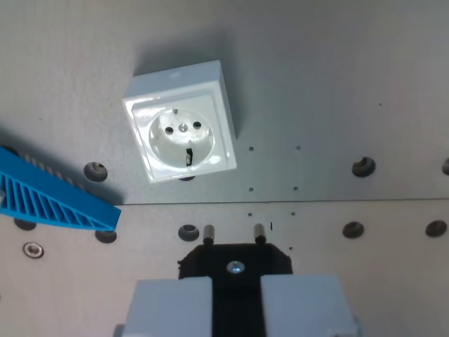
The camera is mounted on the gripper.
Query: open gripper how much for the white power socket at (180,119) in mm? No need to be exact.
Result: ~61 mm
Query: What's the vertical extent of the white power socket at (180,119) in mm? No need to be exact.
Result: ~52 mm
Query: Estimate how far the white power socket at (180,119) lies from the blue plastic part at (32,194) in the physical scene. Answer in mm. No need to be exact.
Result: ~124 mm
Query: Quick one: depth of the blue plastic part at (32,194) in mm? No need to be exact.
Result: ~310 mm
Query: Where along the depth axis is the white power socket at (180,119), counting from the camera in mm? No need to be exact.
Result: ~278 mm
